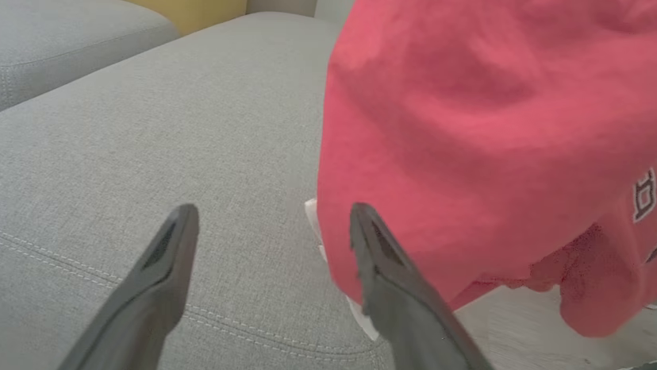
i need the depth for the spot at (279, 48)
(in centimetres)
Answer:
79.7 centimetres
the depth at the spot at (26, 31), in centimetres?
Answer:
65.2 centimetres
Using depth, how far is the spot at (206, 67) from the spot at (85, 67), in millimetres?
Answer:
253 millimetres
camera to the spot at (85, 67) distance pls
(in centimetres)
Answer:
66.7 centimetres
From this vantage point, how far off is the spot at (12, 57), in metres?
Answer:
0.576 metres
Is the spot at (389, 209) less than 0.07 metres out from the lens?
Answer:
No
